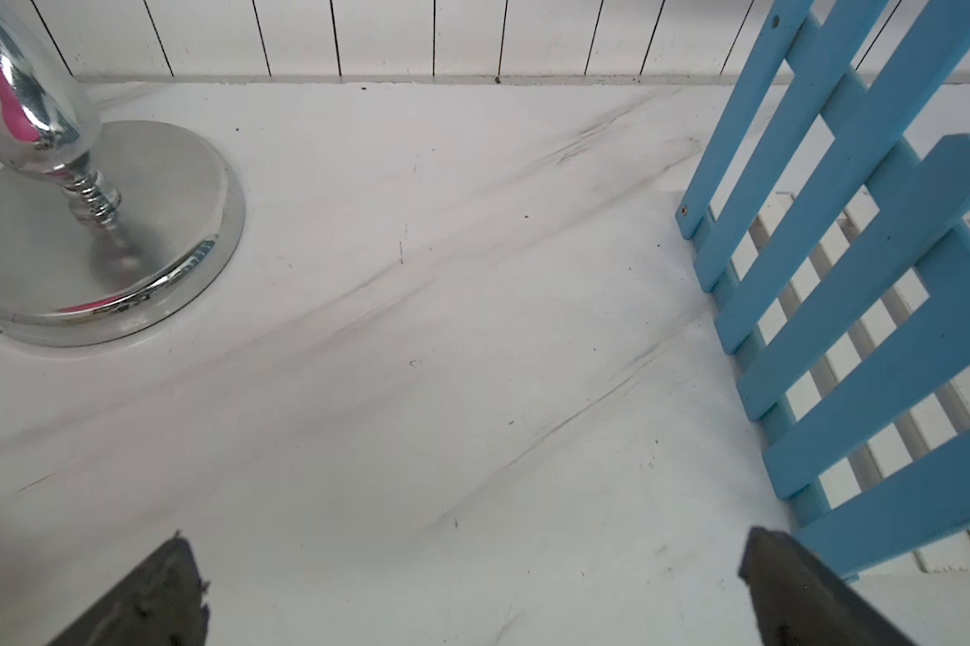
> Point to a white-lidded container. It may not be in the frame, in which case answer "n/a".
n/a
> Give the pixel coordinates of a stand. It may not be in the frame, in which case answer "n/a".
column 158, row 227
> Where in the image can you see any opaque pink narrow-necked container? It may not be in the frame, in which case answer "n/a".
n/a
